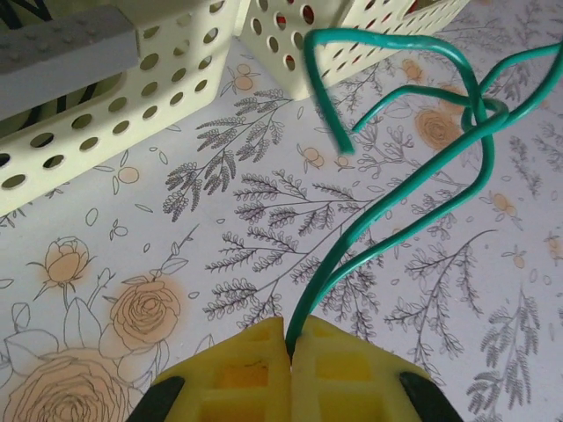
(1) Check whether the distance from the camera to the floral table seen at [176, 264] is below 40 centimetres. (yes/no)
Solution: Yes.
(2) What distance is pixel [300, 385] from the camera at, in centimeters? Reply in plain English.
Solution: It's 6.0 centimetres away.
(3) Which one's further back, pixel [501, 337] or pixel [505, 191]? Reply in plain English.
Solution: Pixel [505, 191], by depth.
